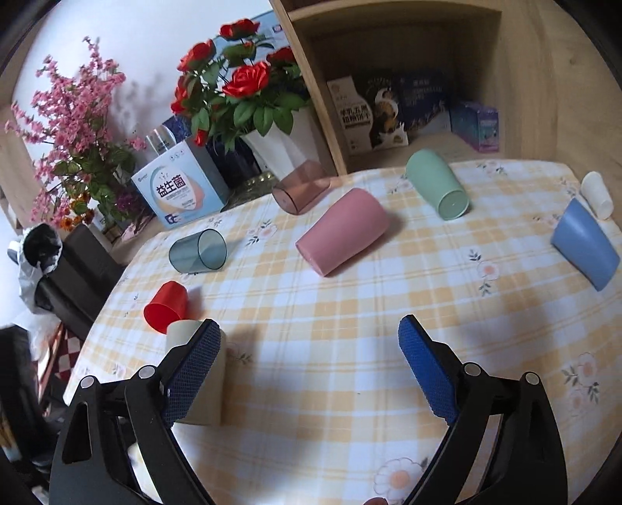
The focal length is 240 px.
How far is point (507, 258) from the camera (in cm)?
21.4
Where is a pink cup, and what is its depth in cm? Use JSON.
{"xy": [357, 220], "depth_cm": 27.2}
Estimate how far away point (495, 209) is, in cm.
27.3
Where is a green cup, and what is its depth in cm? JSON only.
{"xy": [430, 176], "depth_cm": 29.6}
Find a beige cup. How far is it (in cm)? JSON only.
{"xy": [204, 413], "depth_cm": 17.4}
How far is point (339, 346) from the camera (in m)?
0.226
